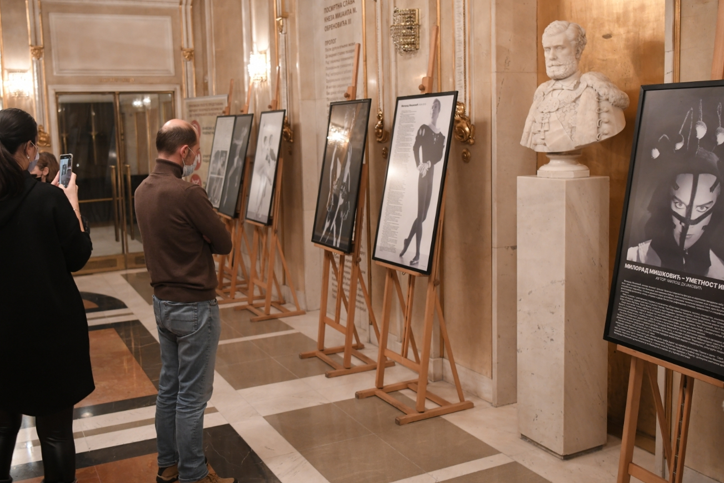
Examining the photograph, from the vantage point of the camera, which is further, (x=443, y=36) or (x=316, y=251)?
(x=316, y=251)

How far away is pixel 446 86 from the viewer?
14.6ft

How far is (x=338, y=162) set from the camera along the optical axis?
512 centimetres

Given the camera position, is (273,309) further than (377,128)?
Yes

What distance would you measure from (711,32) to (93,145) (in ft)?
25.3

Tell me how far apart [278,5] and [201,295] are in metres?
4.56

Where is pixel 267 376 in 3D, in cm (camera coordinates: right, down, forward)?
(-65, 93, 494)

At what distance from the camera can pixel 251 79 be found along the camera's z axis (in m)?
7.55

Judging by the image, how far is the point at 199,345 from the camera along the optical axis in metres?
3.04

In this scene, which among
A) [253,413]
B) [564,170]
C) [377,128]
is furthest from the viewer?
[377,128]

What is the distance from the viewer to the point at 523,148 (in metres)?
4.20

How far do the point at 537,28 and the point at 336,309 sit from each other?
2507 millimetres

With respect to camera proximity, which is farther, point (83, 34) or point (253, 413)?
point (83, 34)

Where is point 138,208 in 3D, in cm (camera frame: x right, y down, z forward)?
(-96, -14, 302)

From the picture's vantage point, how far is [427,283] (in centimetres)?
492

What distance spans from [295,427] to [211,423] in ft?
1.63

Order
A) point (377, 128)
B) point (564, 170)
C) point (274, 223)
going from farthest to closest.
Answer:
1. point (274, 223)
2. point (377, 128)
3. point (564, 170)

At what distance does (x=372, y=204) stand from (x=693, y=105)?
3.04 m

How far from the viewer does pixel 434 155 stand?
4089mm

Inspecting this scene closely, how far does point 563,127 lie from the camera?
11.4ft

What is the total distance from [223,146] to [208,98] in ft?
3.26

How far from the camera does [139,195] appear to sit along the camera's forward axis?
9.91ft

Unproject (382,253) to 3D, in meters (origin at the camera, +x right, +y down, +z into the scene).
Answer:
(0.12, 0.08, 4.48)
